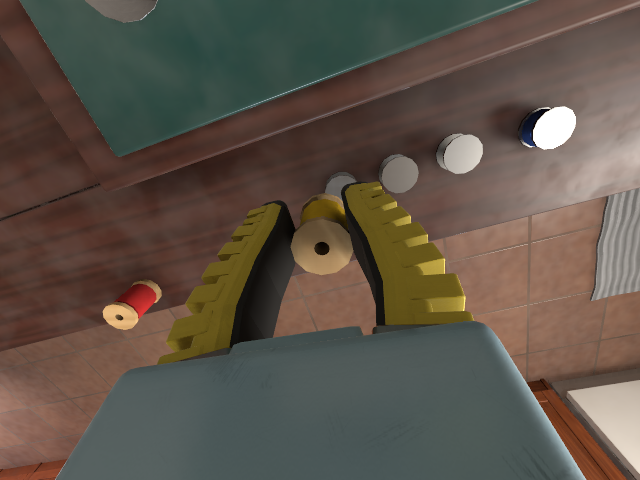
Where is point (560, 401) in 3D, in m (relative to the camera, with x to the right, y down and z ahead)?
(1.208, 0.811, 1.305)

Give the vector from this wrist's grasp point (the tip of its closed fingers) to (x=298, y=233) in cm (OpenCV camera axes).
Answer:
(-1.0, 0.7, -1.2)

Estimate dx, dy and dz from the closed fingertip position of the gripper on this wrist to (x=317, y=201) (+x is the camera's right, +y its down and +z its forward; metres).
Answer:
(-0.001, -0.012, 0.016)

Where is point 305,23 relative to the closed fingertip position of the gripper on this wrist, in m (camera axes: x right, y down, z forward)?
(-0.008, -0.116, 0.012)

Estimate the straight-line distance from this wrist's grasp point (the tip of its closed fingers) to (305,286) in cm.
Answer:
111.4

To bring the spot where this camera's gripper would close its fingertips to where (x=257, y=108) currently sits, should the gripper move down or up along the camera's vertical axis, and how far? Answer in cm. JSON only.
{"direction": "up", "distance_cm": 7.9}

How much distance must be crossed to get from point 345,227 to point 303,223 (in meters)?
0.021

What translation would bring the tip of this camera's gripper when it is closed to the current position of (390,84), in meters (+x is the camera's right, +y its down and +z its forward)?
(0.046, -0.090, 0.028)

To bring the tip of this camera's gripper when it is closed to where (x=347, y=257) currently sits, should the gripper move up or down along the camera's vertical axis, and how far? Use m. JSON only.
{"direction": "down", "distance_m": 0.020}

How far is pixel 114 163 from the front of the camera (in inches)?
7.70

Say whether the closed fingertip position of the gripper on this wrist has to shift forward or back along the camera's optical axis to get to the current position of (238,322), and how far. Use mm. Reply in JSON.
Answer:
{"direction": "back", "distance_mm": 62}

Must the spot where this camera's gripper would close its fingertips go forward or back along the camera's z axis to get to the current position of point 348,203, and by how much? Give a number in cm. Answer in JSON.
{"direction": "back", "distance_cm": 2.1}

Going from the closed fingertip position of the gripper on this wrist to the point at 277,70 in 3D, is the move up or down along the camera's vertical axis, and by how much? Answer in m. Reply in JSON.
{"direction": "up", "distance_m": 0.095}

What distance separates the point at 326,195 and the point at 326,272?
5.0cm

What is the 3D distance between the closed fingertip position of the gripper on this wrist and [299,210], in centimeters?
11.2

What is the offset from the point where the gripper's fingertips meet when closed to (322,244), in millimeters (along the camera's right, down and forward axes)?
(2, 13, 4)

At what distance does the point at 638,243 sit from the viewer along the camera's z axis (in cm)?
107.7

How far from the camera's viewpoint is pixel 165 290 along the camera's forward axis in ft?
0.965

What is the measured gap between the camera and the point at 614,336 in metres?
1.297

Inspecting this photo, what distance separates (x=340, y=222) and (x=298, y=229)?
21 mm
